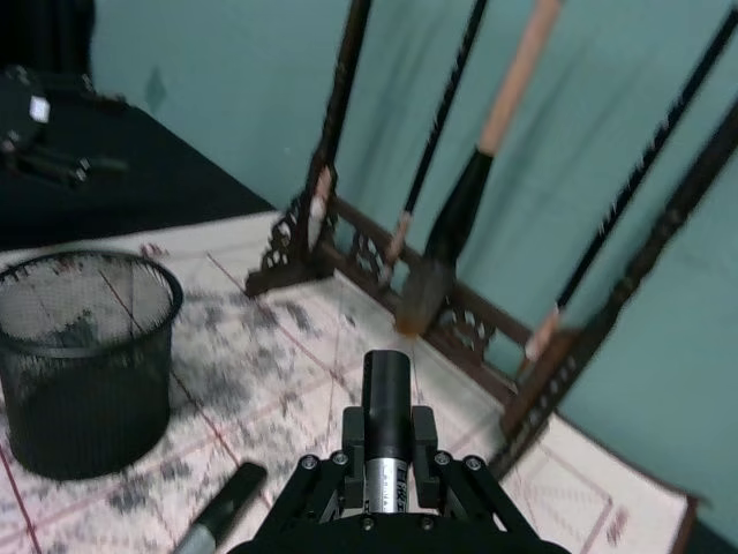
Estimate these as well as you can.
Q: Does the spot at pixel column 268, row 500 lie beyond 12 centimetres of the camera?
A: Yes
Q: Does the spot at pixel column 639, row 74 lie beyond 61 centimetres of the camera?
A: No
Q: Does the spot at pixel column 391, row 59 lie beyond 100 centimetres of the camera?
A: No
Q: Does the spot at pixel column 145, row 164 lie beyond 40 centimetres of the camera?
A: Yes
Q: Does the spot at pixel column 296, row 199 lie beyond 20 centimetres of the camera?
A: Yes
